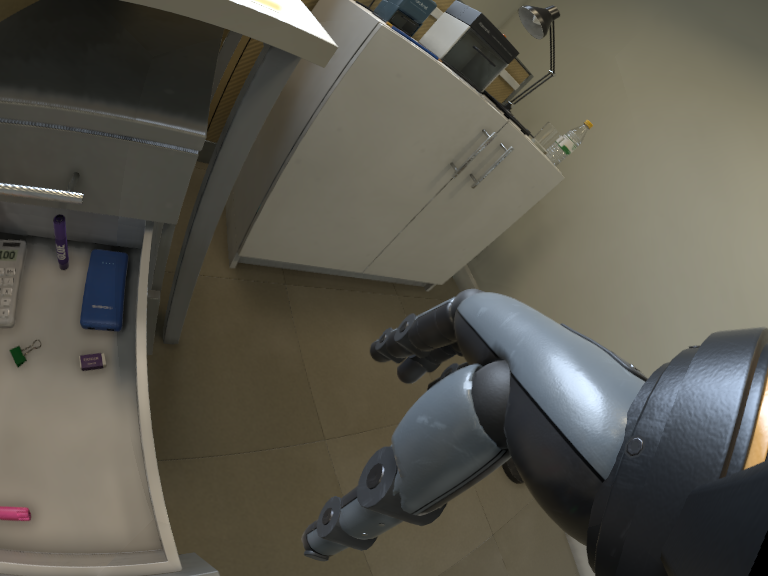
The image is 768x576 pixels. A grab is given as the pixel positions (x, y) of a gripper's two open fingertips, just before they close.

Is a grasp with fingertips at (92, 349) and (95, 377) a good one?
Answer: Yes

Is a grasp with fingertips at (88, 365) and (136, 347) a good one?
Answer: No

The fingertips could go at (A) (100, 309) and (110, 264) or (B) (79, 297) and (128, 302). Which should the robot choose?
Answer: B

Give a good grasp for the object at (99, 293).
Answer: [[79, 288], [130, 293]]

